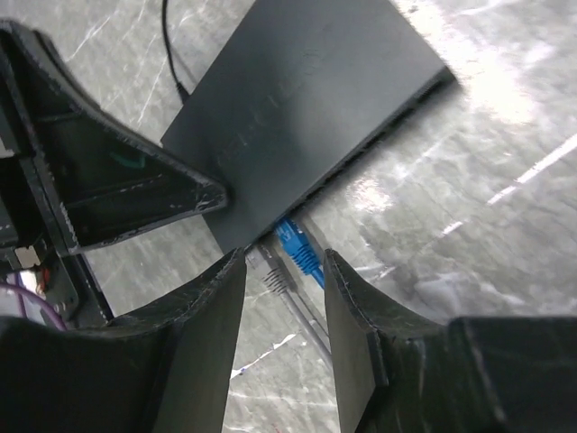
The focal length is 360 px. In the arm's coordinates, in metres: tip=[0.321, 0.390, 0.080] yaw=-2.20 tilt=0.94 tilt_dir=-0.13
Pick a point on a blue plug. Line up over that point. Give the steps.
Blue plug: at (295, 243)
Where the gripper would land: (348, 238)
Offset right in the image ≈ -0.025 m
Offset up in the image ≈ -0.002 m
Image right, in the arm's axes = (cos(yaw), sin(yaw)) = (cos(-2.20), sin(-2.20)) = (-0.589, -0.808)
Image up, in the arm's axes = (-sin(yaw), cos(yaw)) = (0.808, -0.589)
Move = offset right × image right + offset up × image up = -0.025 × (-0.589, -0.808) + (-0.002) × (0.808, -0.589) = (0.013, 0.021) m
Goal = tip + move = (0.321, 0.390) + (0.013, 0.021) = (0.334, 0.411) m
Length of the move = √(0.013² + 0.021²) = 0.025 m
Lined up before moving (within 0.02 m)? 0.025 ≥ 0.02, so no
